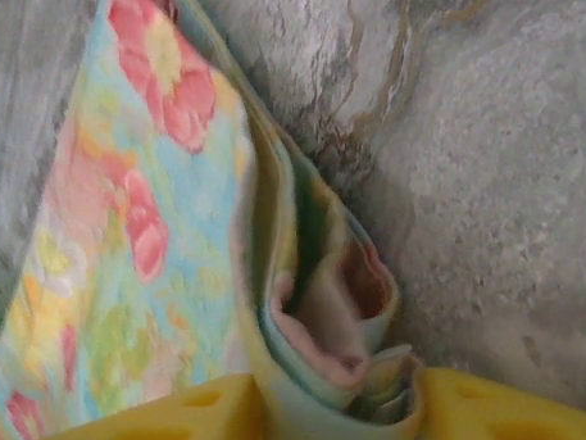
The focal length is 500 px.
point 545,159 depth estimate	87 millimeters.
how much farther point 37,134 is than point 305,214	202 millimeters.
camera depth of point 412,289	110 millimeters.
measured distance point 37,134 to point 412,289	282 millimeters.
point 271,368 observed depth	85 millimeters.
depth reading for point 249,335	91 millimeters.
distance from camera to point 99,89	180 millimeters.
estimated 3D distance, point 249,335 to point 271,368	9 millimeters.
